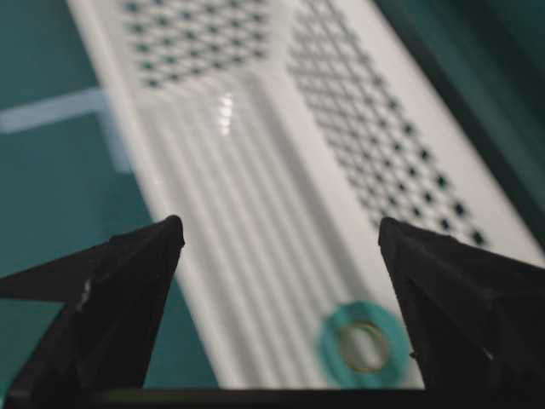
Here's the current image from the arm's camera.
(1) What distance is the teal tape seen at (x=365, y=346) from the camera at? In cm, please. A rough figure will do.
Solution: It's roughly 32 centimeters from the lens.
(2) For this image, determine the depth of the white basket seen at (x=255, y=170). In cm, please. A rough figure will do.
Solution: 37 centimeters from the camera.
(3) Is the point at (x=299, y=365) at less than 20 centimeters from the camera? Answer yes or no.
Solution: No.
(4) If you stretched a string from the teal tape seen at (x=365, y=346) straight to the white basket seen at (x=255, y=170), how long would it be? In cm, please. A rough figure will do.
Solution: Roughly 13 centimeters.
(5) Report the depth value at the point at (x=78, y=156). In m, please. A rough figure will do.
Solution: That's 0.37 meters.
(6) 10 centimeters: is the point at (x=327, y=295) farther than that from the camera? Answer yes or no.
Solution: Yes.
